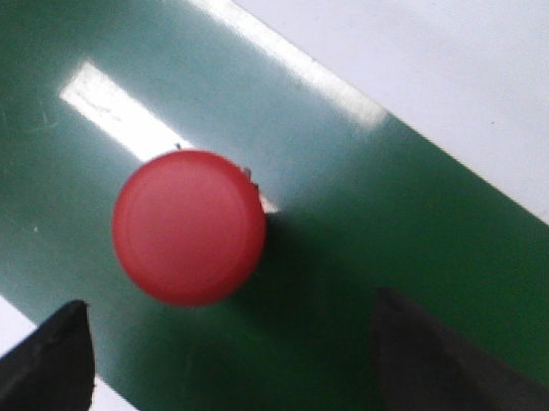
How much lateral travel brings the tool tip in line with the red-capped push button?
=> Left 1.2 cm
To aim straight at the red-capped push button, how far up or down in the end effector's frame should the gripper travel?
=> Up 2.8 cm
